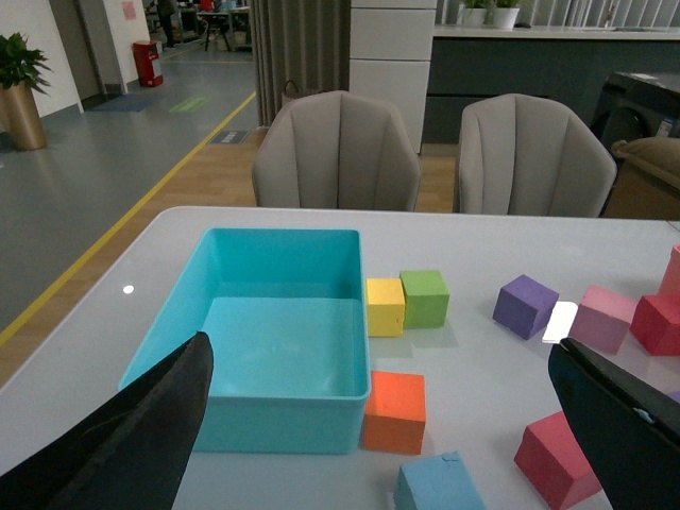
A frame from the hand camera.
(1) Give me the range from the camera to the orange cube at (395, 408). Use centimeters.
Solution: 43
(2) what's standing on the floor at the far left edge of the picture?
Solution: a potted plant
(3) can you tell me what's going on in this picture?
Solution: a gripper's two dark fingers reach over a white table with an open container and some colorful blocks, with chairs and a room behind it.
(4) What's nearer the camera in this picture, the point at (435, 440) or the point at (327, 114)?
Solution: point at (435, 440)
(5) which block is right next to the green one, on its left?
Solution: the yellow block
